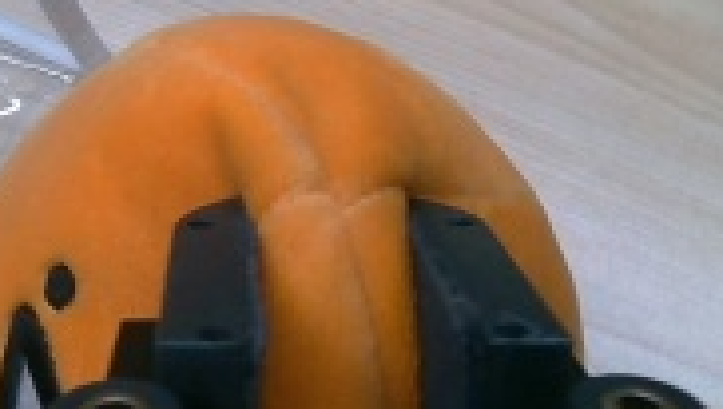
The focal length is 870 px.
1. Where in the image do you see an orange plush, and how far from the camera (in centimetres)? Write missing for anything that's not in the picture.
(284, 248), 9.0 cm
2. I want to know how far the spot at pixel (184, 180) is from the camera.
10.9 cm
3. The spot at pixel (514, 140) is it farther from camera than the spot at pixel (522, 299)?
yes
